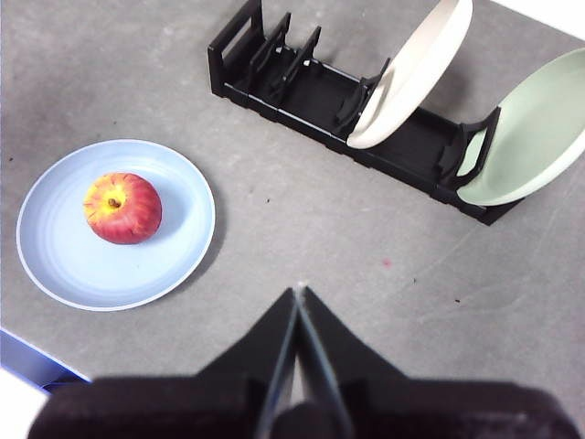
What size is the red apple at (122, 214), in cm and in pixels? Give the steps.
Physical size ≈ 7.1 cm
Endpoints: (122, 173), (122, 243)
Size in pixels = 243 - 173 = 70 px
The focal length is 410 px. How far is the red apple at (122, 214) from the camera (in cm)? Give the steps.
Depth = focal length * physical size / size in pixels = 410 * 7.1 / 70 = 41.6 cm
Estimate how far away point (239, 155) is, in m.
0.527
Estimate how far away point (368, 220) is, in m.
0.511
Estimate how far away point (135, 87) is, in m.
0.548
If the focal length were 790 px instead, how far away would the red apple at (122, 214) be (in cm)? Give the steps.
Depth = focal length * physical size / size in pixels = 790 * 7.1 / 70 = 80.1 cm
